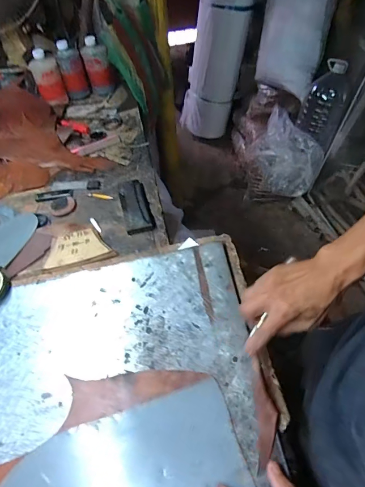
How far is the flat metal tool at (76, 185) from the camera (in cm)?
78.3
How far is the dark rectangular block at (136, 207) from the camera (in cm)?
72.3
